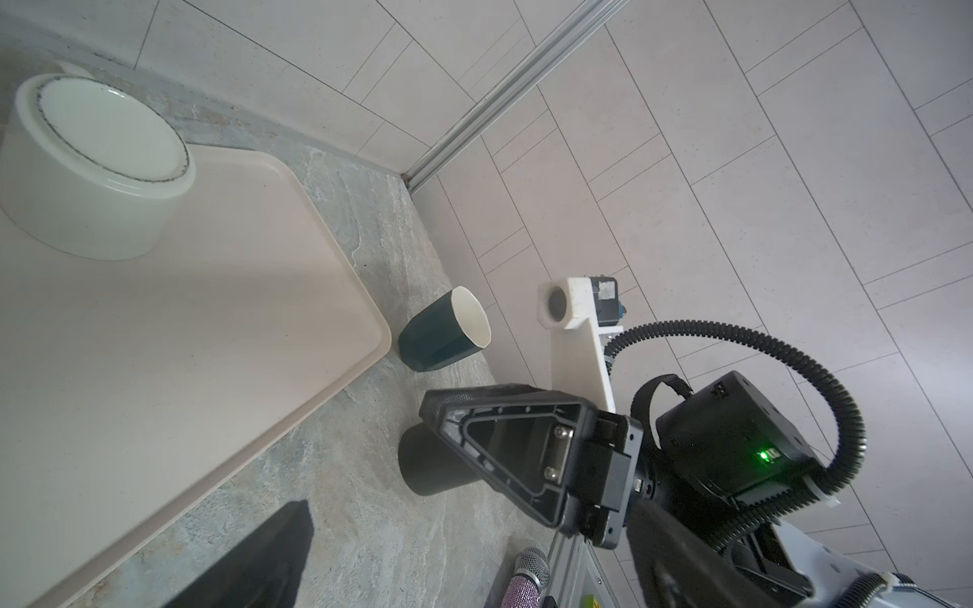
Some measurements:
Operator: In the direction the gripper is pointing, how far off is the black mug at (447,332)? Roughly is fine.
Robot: 30 centimeters
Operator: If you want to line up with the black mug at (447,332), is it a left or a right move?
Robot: Left
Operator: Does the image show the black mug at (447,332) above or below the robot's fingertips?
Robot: Above
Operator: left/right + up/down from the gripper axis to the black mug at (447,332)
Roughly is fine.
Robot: Left by 3 centimeters, down by 11 centimeters
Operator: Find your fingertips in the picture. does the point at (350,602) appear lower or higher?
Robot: Lower
